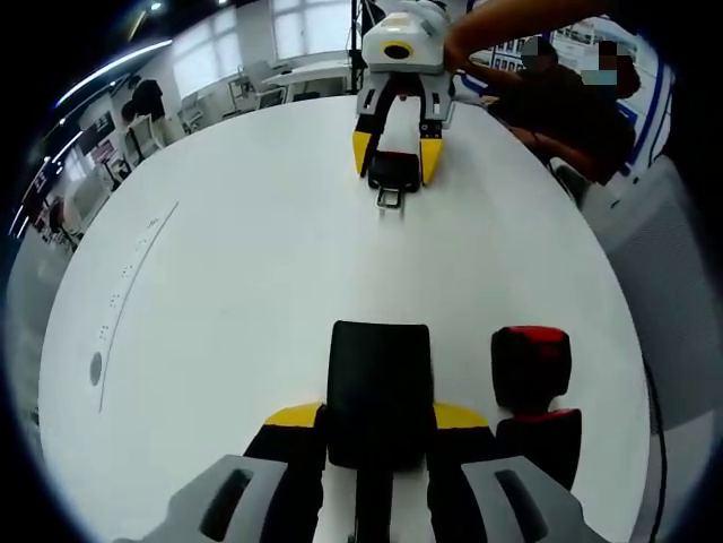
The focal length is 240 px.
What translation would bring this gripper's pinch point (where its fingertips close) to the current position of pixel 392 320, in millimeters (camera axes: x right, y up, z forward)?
(9, 38, 36)

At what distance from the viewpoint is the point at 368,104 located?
19.7cm

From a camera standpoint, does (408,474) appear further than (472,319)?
No

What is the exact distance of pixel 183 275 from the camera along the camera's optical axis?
0.174 meters

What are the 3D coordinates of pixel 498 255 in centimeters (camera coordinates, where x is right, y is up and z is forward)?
(10.6, 2.9, 17.9)

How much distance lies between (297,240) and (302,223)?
0.020 metres

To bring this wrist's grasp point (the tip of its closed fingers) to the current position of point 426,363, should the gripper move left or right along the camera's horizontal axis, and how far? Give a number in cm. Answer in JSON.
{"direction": "right", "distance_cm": 2.1}

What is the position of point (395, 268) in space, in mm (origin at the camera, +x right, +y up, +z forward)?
(17, 15, 172)

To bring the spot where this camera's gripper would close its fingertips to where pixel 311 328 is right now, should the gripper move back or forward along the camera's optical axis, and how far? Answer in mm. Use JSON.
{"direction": "forward", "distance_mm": 34}

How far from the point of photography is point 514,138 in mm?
329

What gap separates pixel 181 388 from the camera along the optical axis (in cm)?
12.2

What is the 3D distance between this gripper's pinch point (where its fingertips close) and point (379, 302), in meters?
0.066

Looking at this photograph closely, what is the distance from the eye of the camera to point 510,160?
27.4 centimetres

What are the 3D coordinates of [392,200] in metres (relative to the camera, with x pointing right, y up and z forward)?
(0.018, 0.081, 0.210)

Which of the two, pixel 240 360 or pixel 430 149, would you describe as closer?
pixel 240 360

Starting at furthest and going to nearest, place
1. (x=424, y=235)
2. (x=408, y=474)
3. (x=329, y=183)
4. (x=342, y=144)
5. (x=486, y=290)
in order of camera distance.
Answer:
(x=342, y=144)
(x=329, y=183)
(x=424, y=235)
(x=486, y=290)
(x=408, y=474)

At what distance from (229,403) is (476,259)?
207 millimetres

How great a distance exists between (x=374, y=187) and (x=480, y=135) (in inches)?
10.40

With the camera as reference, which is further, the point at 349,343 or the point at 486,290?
the point at 486,290

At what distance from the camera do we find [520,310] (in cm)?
15.3

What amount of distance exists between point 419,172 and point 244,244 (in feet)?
0.598

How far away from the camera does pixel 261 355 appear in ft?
0.457

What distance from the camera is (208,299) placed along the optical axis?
0.161 meters

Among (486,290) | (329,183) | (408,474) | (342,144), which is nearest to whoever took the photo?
(408,474)

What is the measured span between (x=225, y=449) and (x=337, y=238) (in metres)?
0.178

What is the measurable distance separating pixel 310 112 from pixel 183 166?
0.279 meters

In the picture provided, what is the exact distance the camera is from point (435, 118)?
18.6 cm
